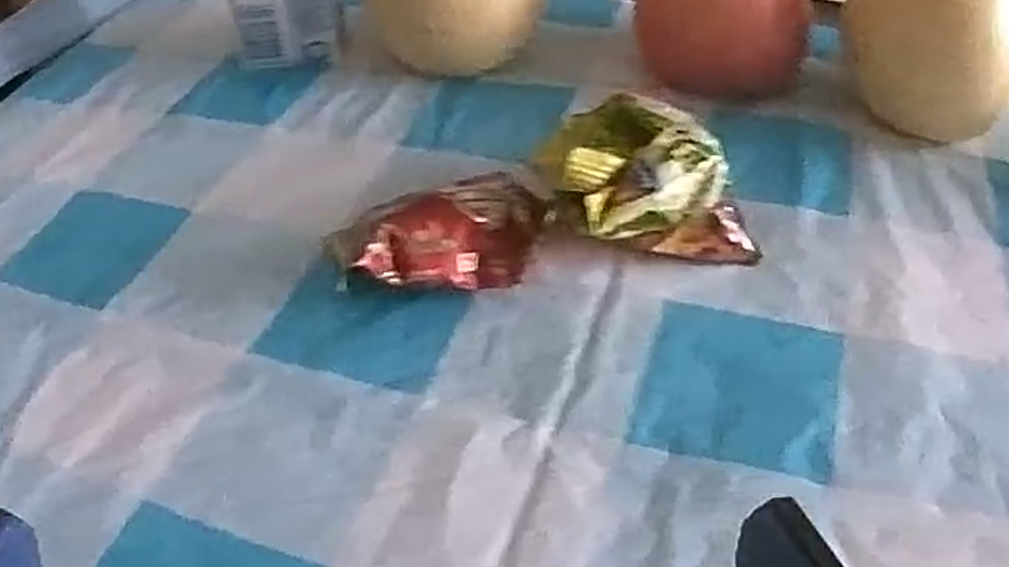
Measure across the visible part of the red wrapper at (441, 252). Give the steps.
Actual span ≈ 3.0 cm
Edge pixels: (441, 187), (441, 290)
Apparent span = 290 − 187 = 103 px
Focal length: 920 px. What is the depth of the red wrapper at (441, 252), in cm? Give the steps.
Distance from the camera = focal length × actual span / apparent span = 920 × 3.0 / 103 = 26.8 cm
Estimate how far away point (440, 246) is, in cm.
25.9
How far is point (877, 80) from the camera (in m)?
0.301
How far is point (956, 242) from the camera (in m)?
0.262
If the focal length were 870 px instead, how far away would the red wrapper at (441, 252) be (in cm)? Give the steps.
Distance from the camera = focal length × actual span / apparent span = 870 × 3.0 / 103 = 25.3 cm
